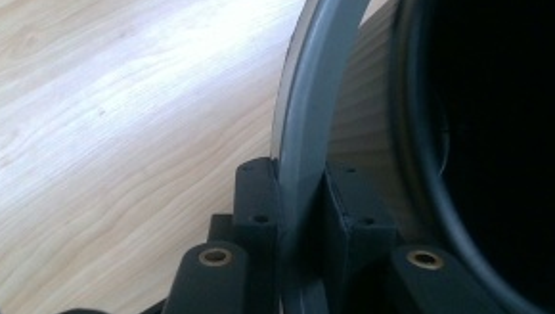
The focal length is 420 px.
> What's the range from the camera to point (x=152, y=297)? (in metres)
0.404 metres.
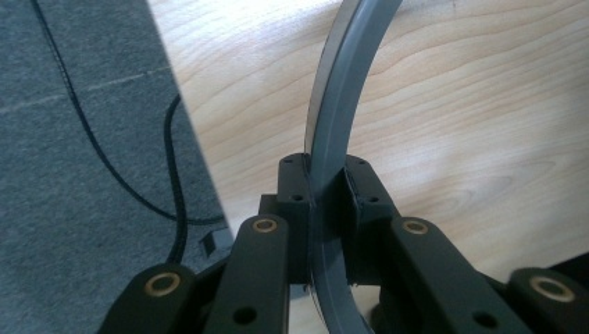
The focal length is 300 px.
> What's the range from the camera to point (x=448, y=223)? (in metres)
0.241 metres.
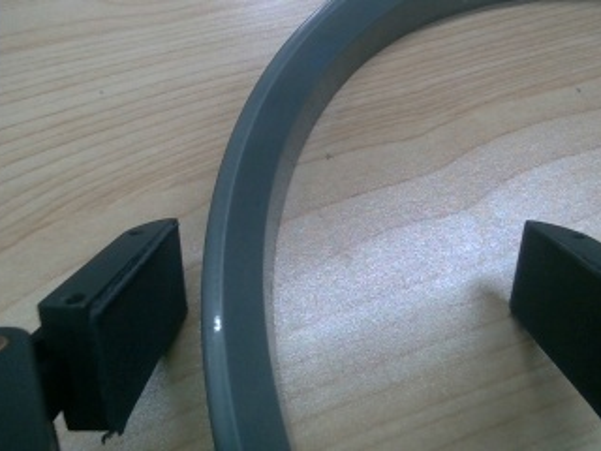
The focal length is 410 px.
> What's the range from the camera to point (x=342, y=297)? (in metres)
0.103 metres.
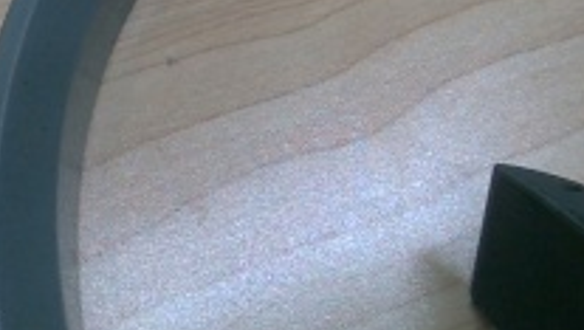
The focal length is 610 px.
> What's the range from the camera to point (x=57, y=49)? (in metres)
0.089 metres.
